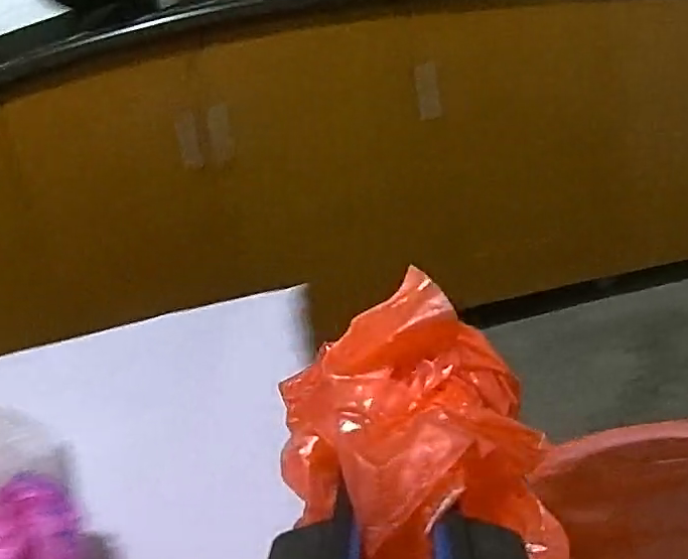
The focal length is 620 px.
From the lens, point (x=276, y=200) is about 116 cm away.
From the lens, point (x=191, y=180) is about 112 cm away.
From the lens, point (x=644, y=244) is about 134 cm away.
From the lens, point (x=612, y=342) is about 124 cm away.
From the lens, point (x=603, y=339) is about 125 cm away.
